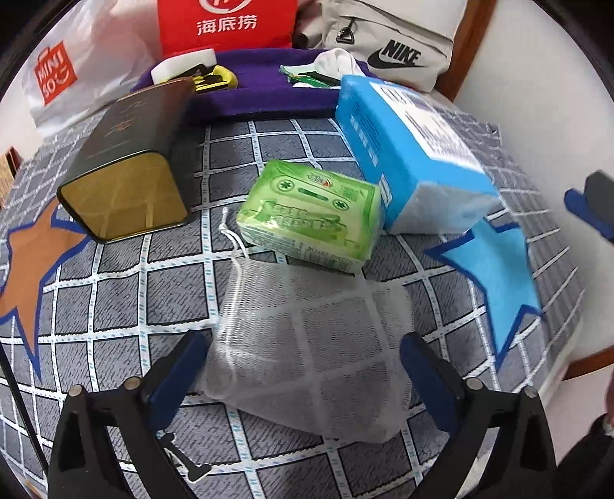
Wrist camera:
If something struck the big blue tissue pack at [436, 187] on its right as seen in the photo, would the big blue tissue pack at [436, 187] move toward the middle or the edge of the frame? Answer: the middle
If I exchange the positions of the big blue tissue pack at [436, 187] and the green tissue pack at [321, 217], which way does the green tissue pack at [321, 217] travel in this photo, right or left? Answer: right
